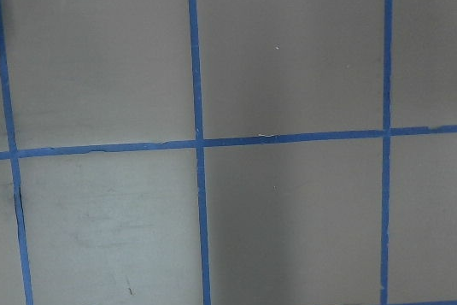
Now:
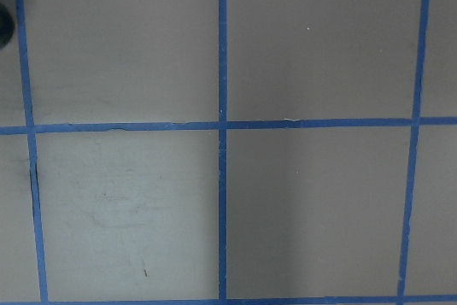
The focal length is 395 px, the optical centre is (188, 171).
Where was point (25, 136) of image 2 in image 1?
[8, 161]
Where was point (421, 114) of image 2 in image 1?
[391, 126]
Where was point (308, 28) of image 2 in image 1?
[277, 48]
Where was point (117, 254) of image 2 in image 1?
[102, 273]
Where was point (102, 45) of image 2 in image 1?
[80, 71]
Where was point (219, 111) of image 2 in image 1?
[196, 130]
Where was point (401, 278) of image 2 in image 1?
[383, 287]
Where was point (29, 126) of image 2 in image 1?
[12, 151]
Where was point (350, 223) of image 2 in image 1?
[329, 234]
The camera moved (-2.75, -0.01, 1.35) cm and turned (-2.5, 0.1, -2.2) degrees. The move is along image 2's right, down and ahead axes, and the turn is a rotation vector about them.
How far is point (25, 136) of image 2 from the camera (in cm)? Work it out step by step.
Same point in image 1: (8, 161)
Lens distortion: small
Without the rotation = (8, 161) rotated by (2.5, -0.1, 2.2) degrees = (8, 137)
Shift in x = 8 - 25 = -17 px
Pixels from centre = 8 - 188 = -180 px
Depth = (focal length * move right - pixels from centre * move ahead) / shift = (395 * (-2.75) - (-180) * 1.35) / (-17) = (-1086.25 - (-243)) / (-17) = -843.25 / (-17) = 49.6 cm
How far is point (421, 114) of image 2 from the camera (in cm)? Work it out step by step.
Same point in image 1: (391, 126)
Lens distortion: small
Without the rotation = (391, 126) rotated by (2.5, -0.1, 2.2) degrees = (393, 116)
Shift in x = 393 - 421 = -28 px
Pixels from centre = 393 - 188 = 205 px
Depth = (focal length * move right - pixels from centre * move ahead) / shift = (395 * (-2.75) - 205 * 1.35) / (-28) = (-1086.25 - 276.75) / (-28) = -1363 / (-28) = 48.7 cm
